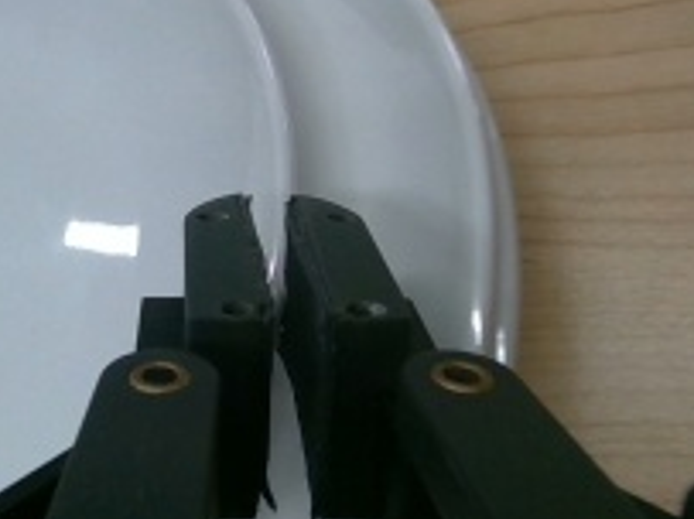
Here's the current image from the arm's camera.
- deeper of the surface at (285, 240) and the surface at (360, 29): the surface at (360, 29)
- d(the surface at (264, 302), the surface at (264, 240)): 25 mm
- camera-to-surface at (603, 356) distance: 113 mm
- more distant: the surface at (521, 138) or the surface at (264, 302): the surface at (521, 138)
